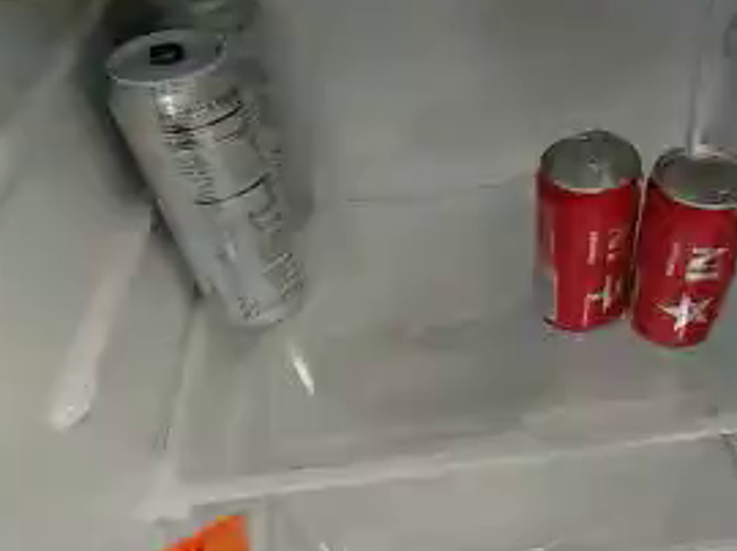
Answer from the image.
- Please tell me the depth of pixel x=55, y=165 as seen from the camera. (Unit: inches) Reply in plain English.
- The z-distance from the camera to pixel x=55, y=165 is 12.6 inches.
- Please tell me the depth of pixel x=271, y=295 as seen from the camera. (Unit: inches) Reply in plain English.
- The z-distance from the camera to pixel x=271, y=295 is 16.7 inches.
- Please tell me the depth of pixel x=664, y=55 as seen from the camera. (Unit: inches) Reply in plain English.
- The z-distance from the camera to pixel x=664, y=55 is 18.7 inches.
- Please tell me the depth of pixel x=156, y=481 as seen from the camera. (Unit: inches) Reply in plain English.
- The z-distance from the camera to pixel x=156, y=481 is 13.5 inches.
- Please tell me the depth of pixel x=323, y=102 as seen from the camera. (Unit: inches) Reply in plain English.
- The z-distance from the camera to pixel x=323, y=102 is 19.5 inches.
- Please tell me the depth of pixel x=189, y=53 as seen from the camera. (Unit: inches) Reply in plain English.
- The z-distance from the camera to pixel x=189, y=53 is 14.0 inches.
